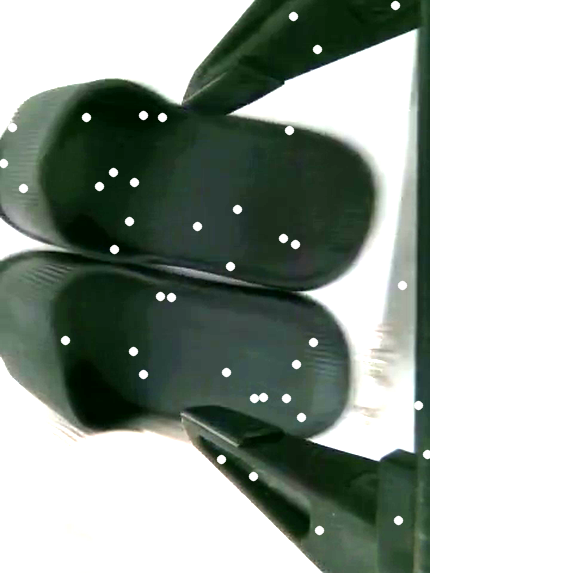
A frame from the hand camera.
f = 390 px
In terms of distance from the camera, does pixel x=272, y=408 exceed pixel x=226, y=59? Yes.
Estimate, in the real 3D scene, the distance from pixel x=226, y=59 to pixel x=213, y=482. ~0.228 metres.
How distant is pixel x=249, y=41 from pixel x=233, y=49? ~0.006 metres.
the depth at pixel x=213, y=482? ~0.240 metres.
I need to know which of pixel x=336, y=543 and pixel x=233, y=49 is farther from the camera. Pixel x=233, y=49.
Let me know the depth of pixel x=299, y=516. ~0.078 metres.
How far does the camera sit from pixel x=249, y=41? ~0.093 metres.
